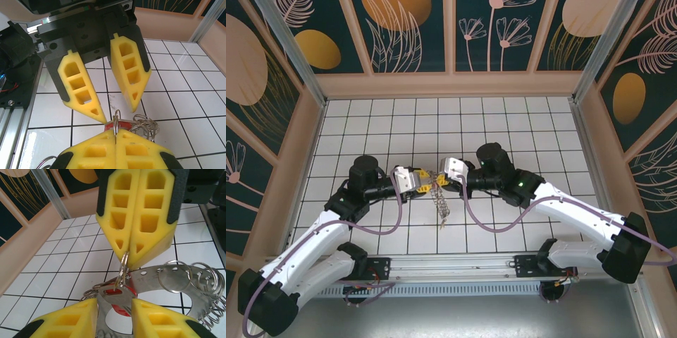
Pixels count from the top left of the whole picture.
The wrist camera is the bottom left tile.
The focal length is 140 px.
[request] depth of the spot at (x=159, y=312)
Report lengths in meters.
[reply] The depth is 0.072 m.
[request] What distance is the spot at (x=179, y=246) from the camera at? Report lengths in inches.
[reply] I'd say 16.2 in.
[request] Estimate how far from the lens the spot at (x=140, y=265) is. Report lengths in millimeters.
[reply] It's roughly 96 mm from the lens.
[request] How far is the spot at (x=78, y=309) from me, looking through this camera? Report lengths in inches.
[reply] Looks like 2.9 in.
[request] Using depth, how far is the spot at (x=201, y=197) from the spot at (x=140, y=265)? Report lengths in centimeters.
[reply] Straight line: 8.7 cm.
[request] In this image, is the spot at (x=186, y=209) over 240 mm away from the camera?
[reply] yep
